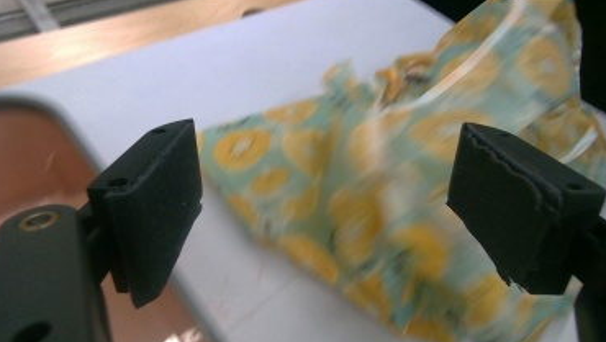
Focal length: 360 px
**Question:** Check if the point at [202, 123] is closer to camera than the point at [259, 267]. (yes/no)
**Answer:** No

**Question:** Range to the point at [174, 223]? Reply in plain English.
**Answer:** Around 89 millimeters.

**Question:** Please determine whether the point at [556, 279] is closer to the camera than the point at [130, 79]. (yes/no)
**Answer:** Yes

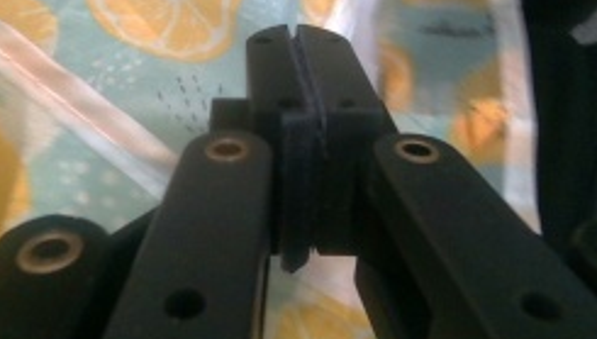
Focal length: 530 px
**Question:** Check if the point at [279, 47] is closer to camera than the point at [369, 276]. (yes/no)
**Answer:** No

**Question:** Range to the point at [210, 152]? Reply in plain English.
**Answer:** Around 81 millimeters.

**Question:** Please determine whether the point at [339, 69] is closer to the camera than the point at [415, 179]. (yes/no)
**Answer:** No

